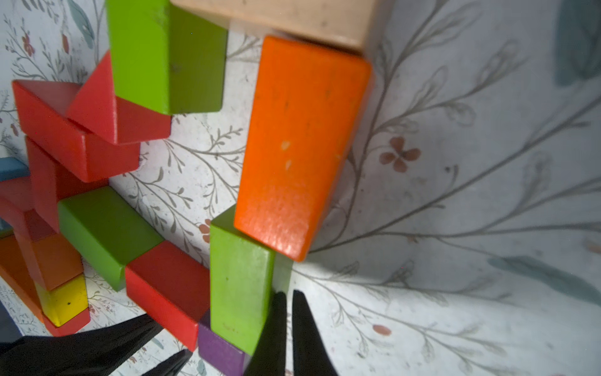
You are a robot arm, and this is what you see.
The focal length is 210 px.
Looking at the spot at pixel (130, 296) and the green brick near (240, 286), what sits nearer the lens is the green brick near (240, 286).
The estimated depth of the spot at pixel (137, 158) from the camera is one hundred thirty-five millimetres.
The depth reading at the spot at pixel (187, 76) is seventy-eight millimetres.
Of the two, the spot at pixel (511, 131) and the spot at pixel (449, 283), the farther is the spot at pixel (449, 283).
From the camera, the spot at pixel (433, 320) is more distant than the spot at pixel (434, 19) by twenty-eight millimetres.
